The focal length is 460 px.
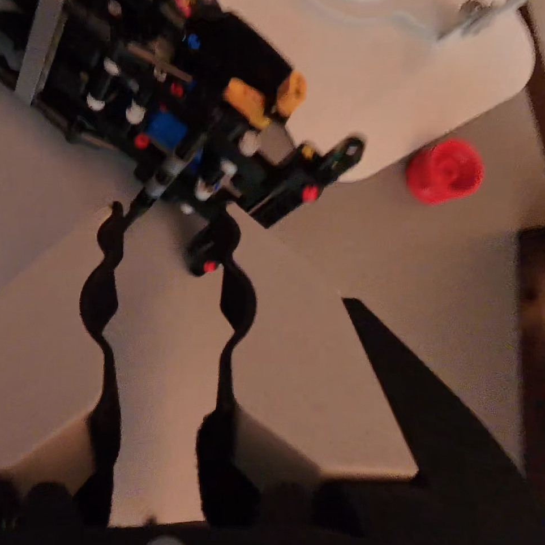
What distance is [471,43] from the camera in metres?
0.289

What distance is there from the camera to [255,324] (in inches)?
3.52

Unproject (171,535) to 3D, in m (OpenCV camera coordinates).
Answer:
(-0.012, 0.030, 0.052)

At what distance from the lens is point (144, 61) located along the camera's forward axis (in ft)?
0.459

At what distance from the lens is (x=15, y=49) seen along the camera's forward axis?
150mm

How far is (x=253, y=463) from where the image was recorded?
0.075 m

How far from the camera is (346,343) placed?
0.089 metres

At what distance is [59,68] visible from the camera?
0.150 m

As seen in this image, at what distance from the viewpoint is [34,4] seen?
135 millimetres

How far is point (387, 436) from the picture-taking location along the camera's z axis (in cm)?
7.4
